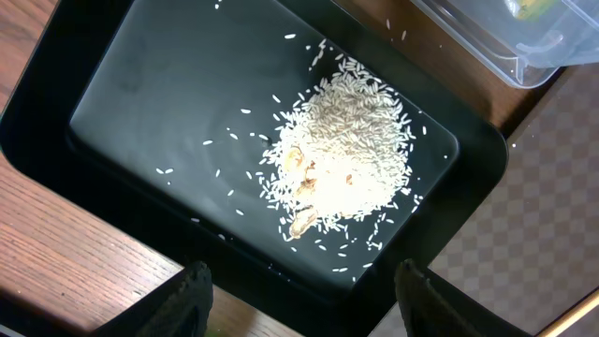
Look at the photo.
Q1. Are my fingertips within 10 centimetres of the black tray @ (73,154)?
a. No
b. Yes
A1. a

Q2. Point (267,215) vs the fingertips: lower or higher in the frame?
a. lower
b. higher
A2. b

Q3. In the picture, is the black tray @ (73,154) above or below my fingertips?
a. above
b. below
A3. a

